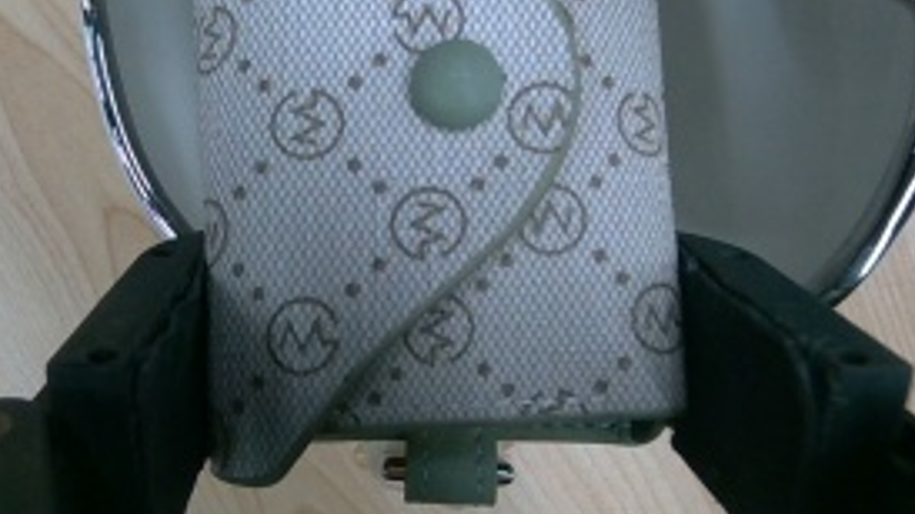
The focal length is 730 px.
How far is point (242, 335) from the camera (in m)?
0.082
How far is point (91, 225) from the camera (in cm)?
18.3
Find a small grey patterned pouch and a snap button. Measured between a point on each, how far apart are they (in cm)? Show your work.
Small grey patterned pouch: pixel (432, 148), depth: about 8.0 cm
Snap button: pixel (452, 88), depth: about 8.0 cm
Gap across the image: about 0.7 cm
Depth gap = 8.0 - 8.0 = 0.0 cm
Total distance = sqrt(gap across the image^2 + depth gap^2) = sqrt(0.7^2 + 0.0^2) = 0.7 cm
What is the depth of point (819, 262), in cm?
10.3
